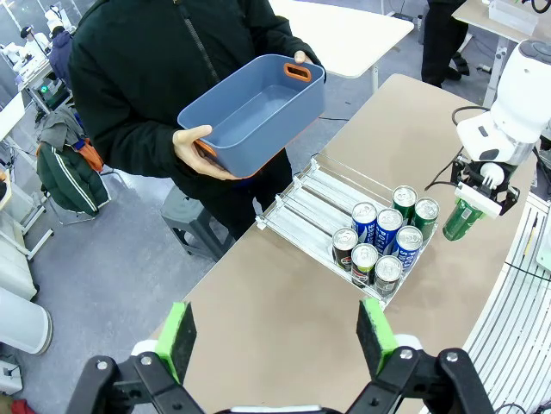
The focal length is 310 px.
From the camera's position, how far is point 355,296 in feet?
2.141

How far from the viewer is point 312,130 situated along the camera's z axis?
2.199m

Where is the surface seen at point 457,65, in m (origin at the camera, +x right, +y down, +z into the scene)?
(1.628, -1.290, 2.238)

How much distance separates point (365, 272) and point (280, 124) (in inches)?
12.77

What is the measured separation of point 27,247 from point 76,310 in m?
1.107

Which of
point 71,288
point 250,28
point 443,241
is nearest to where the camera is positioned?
point 443,241

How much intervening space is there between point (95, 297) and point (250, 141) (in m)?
1.903

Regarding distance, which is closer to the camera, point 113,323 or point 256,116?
point 256,116

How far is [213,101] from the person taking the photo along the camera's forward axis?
629 millimetres

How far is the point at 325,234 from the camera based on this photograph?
74.3cm

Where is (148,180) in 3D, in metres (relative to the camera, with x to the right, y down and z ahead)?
(-1.003, -0.221, 2.284)

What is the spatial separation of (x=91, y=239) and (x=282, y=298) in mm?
2022

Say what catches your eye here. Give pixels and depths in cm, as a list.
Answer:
- dispenser (297, 194): 82.2 cm
- blue bin (254, 107): 68.7 cm

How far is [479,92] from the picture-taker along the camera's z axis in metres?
2.063

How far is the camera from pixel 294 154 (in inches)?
83.04

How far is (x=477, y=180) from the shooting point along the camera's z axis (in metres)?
0.382

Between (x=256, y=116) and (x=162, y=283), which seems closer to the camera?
(x=256, y=116)

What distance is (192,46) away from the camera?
0.589m
